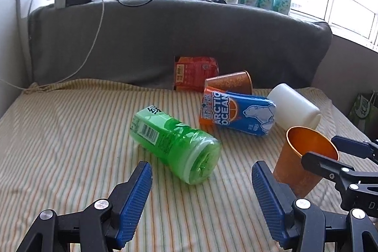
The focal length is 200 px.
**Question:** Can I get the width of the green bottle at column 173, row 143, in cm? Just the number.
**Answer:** 5.4

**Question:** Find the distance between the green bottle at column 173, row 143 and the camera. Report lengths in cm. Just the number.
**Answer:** 23.4

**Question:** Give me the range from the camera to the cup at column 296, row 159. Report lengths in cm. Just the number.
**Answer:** 18.1

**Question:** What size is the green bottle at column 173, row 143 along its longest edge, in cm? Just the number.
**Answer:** 12.7

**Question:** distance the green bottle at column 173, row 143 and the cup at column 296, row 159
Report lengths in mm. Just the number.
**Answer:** 139

